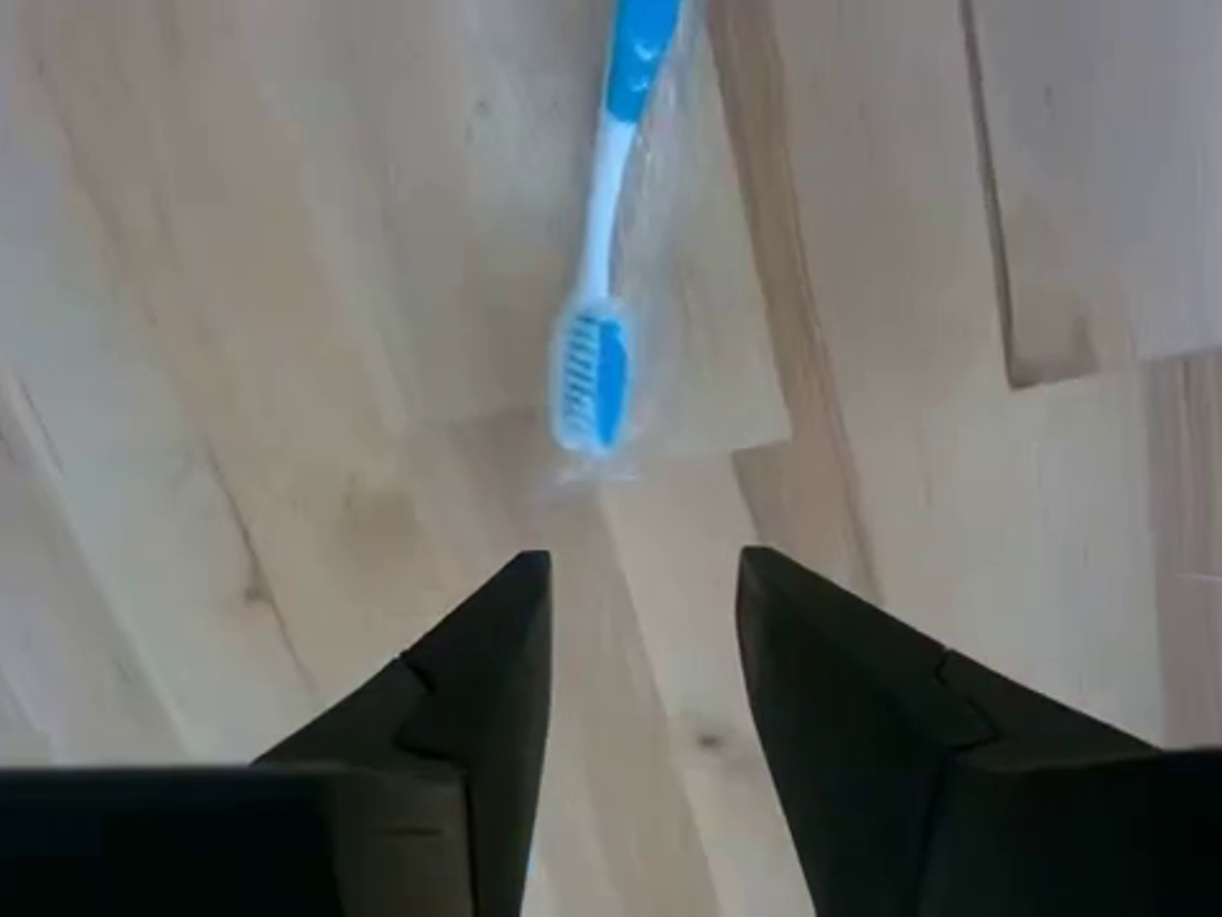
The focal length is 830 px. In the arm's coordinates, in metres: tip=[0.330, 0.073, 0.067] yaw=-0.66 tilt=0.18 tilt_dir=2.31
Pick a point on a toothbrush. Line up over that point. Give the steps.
Toothbrush: at (594, 332)
Spot straight below the gripper: (692, 430)
Gap right in the picture ≈ -0.020 m
Gap up in the picture ≈ 0.021 m
Picture right, in the arm's axes = (cos(yaw), sin(yaw)) = (cos(-0.66), sin(-0.66)) = (0.790, -0.613)
Picture up, in the arm's axes = (-sin(yaw), cos(yaw)) = (0.613, 0.790)
Move = gap right * picture right + gap up * picture up = -0.020 * (0.790, -0.613) + 0.021 * (0.613, 0.790) = (-0.003, 0.029) m
Goal = tip + move = (0.330, 0.073) + (-0.003, 0.029) = (0.327, 0.102) m
Distance to move = sqrt((-0.003)^2 + 0.029^2) = 0.029 m
Lined up before the move (within 0.02 m)? 0.029 >= 0.02, so no
